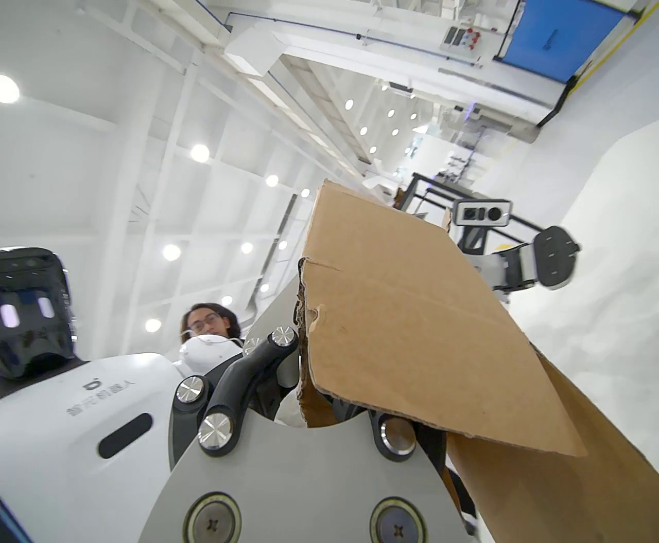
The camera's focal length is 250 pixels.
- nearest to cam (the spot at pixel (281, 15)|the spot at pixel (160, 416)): the spot at pixel (160, 416)
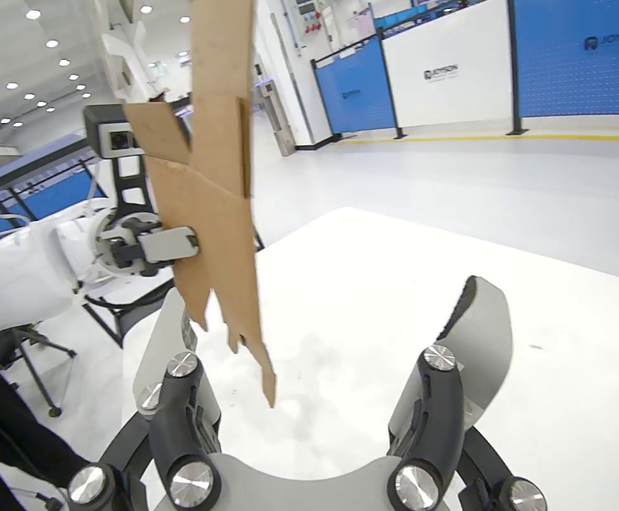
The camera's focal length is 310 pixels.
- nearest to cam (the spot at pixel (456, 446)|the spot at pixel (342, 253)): the spot at pixel (456, 446)
